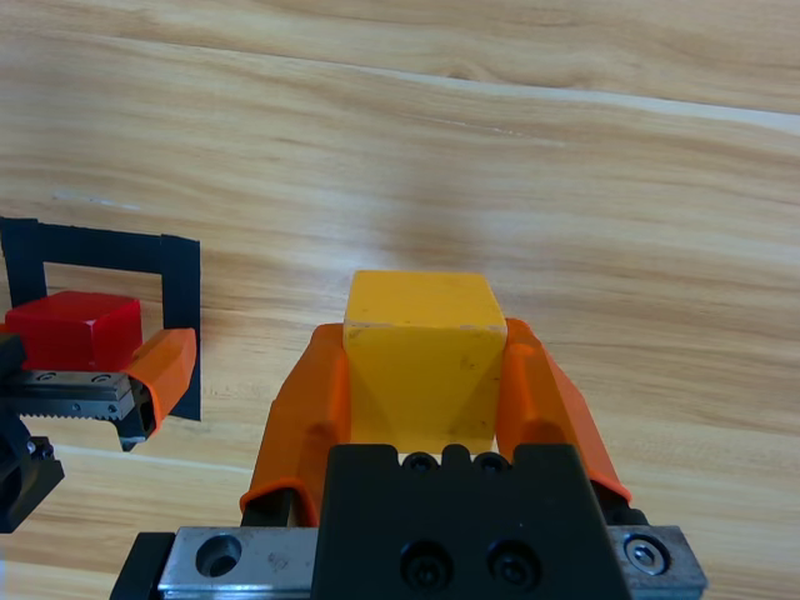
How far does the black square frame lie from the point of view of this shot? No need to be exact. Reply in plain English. The range from the camera to the black square frame is 25 cm.
